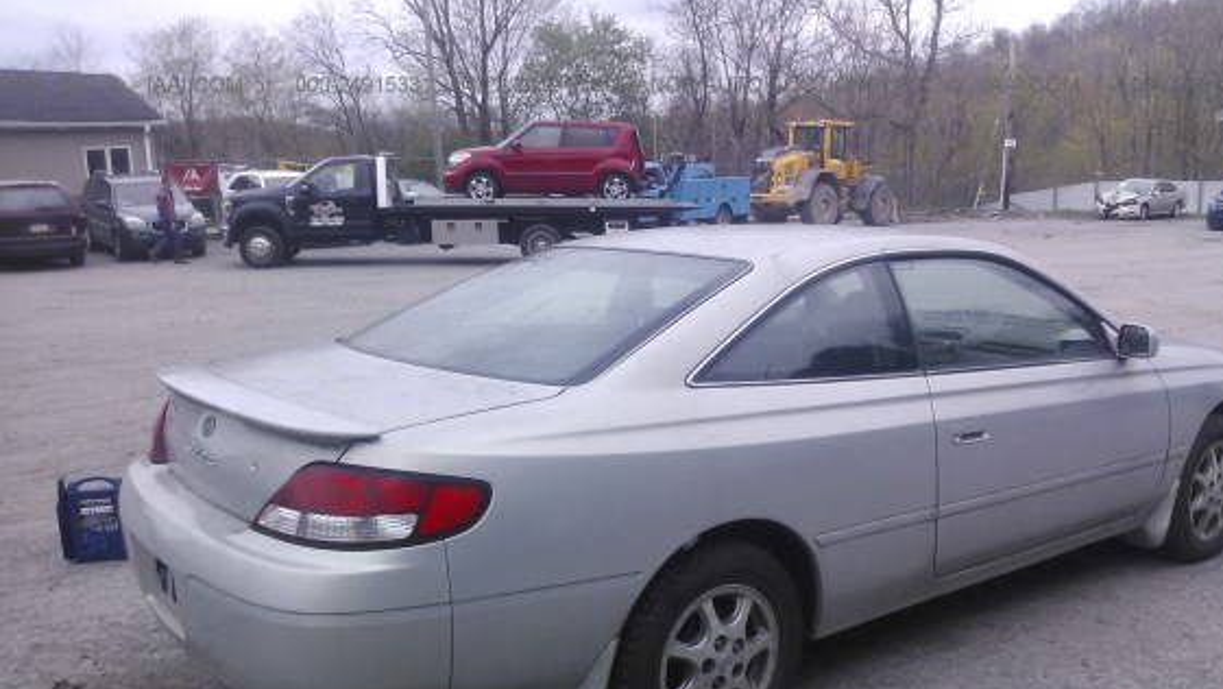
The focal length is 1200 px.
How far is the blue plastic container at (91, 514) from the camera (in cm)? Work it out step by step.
Edge pixels: (91, 475), (91, 563)
Physical size ~ 38.5 cm
Apparent size = 563 - 475 = 88 px
Depth = focal length * physical size / apparent size = 1200 * 38.5 / 88 = 525.0 cm
